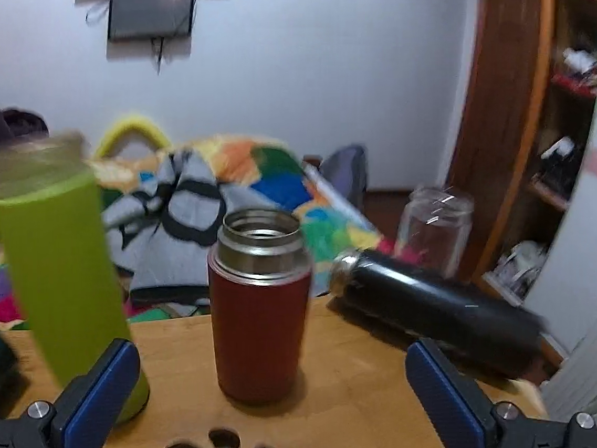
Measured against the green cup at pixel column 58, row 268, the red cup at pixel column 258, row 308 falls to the right in the image.
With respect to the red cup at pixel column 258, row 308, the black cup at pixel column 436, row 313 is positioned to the right in the frame.
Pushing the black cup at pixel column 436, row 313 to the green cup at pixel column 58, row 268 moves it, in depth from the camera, closer
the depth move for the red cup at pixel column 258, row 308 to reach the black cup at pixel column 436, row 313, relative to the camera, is farther
